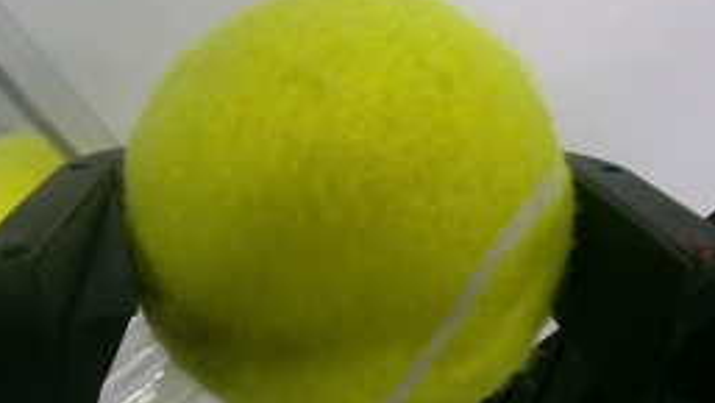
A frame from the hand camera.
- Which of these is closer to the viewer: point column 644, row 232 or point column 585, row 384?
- point column 644, row 232
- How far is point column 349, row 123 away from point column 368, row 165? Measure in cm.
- approx. 0.5 centimeters
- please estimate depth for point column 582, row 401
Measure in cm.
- approx. 36.5 centimeters
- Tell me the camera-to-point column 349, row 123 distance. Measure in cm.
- approx. 6.2 centimeters
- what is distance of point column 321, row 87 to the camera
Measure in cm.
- approx. 6.3 centimeters
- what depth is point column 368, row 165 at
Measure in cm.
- approx. 6.1 centimeters
